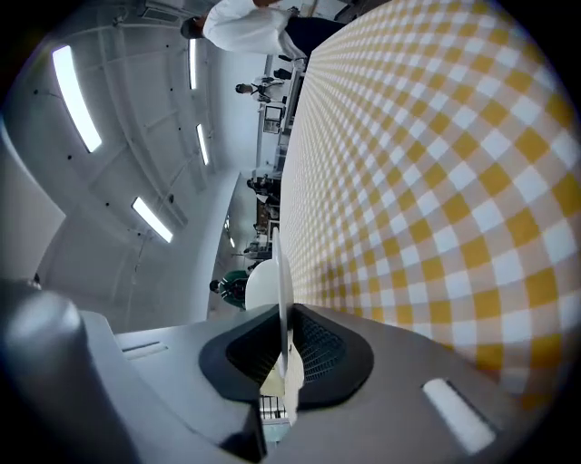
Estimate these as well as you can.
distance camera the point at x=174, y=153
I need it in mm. I'd say 2573 mm.
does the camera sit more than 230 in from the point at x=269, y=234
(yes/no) no
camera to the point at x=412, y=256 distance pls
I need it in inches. About 3 in.
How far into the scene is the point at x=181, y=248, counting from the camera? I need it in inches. 127 in from the camera.
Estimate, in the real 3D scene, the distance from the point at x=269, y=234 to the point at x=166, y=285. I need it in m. I'd say 3.06 m.
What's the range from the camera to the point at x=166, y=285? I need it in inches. Somewhere near 105 in.
